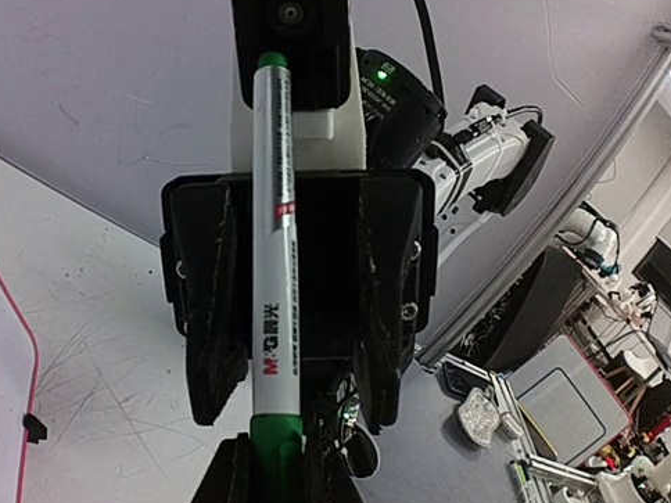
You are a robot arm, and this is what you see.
Question: Tell me the distance between point <111, 349> and point <32, 122>. In mm, please. Roughly is fine. Format: JSON
Answer: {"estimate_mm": 414}

Question: Between point <32, 122> and point <659, 125>, which is further from where the shot was taken? Format: JSON
Answer: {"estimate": "point <659, 125>"}

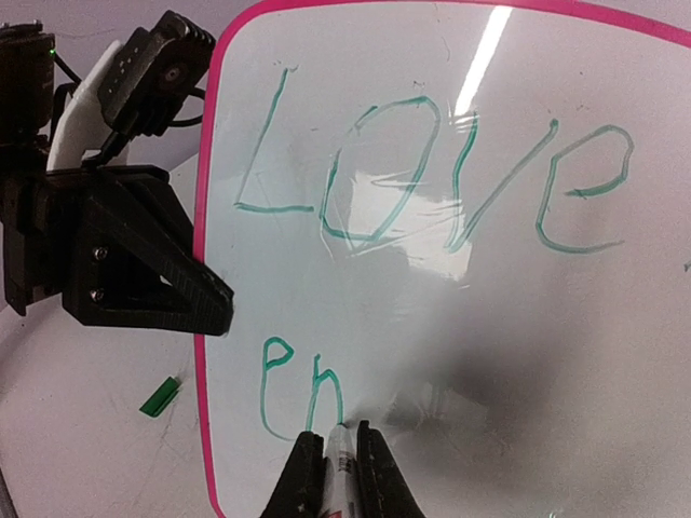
Question: Tell me the distance between point <72, 89> and point <179, 246>. In mm, please. Roughly is fine. Format: JSON
Answer: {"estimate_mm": 96}

Question: Between point <174, 178> and the whiteboard at pixel <518, 357>, which is further from where the shot was taken? Format: JSON
Answer: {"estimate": "point <174, 178>"}

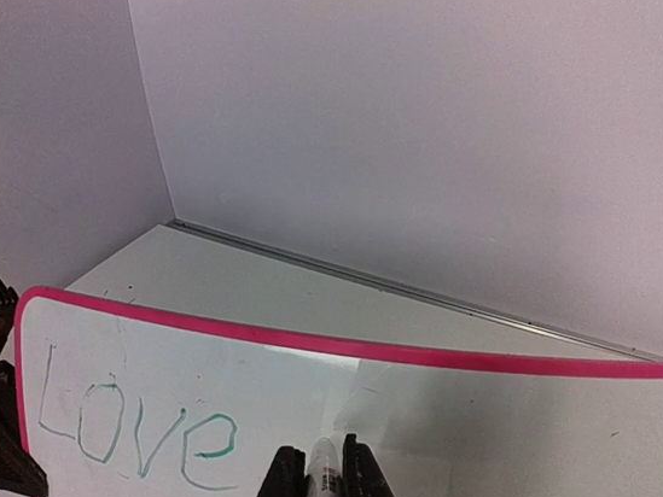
Question: Tell me the distance between point <254, 135> and the marker at pixel <323, 489>. In mm, please. Roughly is fine. Format: JSON
Answer: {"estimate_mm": 586}

Question: Between point <158, 233> and the marker at pixel <323, 489>, which is further from where the shot was taken? Format: JSON
Answer: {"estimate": "point <158, 233>"}

